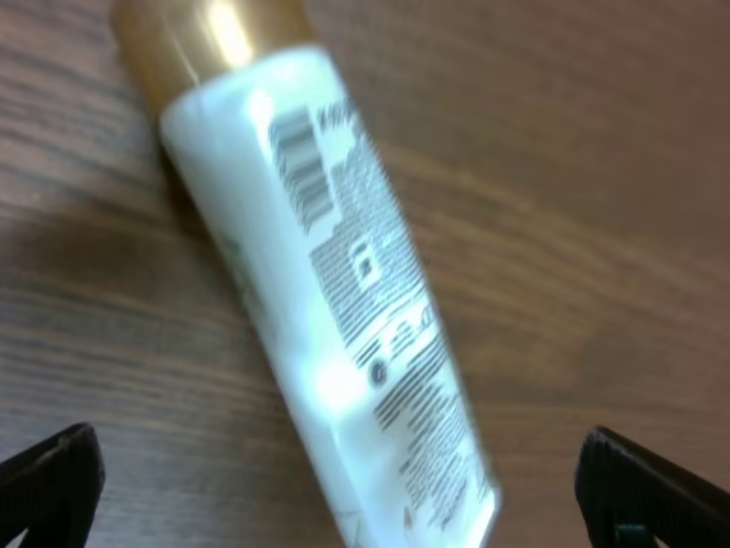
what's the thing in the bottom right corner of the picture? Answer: a black gripper fingertip
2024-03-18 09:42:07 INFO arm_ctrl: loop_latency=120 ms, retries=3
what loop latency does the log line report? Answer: the loop latency is 120 ms.
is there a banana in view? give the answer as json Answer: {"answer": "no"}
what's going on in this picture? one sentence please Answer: a white cylindrical container with a gold-coloured cap and printed text lies on a brown wood-grain surface, with dark gripper tips at the lower corners.
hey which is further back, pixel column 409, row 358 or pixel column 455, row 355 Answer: pixel column 455, row 355
